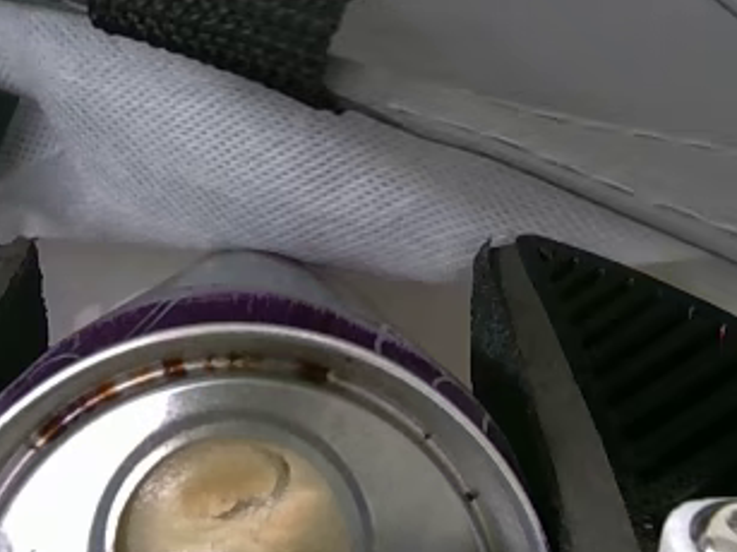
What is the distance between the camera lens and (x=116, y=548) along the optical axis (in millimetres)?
79

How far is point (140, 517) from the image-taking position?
0.080m

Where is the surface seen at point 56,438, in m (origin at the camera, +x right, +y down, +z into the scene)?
(-0.026, 0.014, 0.080)

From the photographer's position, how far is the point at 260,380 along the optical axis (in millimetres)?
82

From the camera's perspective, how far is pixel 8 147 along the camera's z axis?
0.147 m

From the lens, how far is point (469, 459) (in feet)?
0.273

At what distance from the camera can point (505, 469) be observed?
8.2cm

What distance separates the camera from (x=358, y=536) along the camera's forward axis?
0.268ft

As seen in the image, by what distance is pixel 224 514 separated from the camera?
0.081 meters

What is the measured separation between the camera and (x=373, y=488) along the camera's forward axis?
0.270 feet

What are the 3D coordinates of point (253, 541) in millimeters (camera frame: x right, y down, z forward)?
(-10, 22, 81)

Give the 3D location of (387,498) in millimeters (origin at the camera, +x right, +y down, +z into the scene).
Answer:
(2, 19, 82)

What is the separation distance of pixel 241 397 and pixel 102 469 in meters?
0.013
